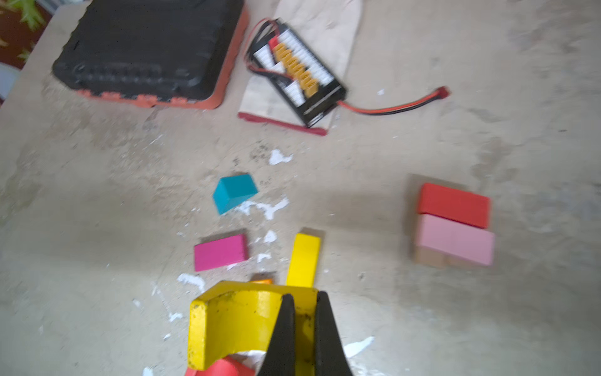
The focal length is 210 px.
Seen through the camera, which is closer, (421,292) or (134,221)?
(421,292)

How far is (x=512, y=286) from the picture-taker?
207 millimetres

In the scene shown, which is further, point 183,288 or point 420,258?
point 183,288

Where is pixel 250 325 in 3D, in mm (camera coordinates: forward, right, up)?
(105, -24, -64)

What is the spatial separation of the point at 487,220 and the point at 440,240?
1.88 inches

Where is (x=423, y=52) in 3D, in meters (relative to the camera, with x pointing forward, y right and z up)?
(0.299, 0.175, 0.177)

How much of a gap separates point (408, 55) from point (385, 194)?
197 mm

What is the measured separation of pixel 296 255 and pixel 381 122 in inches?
7.52

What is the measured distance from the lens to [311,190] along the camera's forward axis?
265 millimetres

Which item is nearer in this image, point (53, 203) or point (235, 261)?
point (235, 261)

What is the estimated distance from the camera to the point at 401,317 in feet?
0.70

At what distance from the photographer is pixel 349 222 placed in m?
0.25

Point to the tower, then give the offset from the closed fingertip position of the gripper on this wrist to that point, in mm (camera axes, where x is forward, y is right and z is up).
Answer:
[454,225], offset (108, 148, 16)

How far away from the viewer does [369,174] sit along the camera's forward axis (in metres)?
0.26

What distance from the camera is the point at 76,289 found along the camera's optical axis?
27.4cm

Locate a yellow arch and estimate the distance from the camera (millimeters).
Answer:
(233, 319), 103 millimeters

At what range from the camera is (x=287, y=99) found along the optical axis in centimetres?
27.9

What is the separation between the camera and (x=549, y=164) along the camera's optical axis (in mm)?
234

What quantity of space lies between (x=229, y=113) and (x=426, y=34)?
307 mm
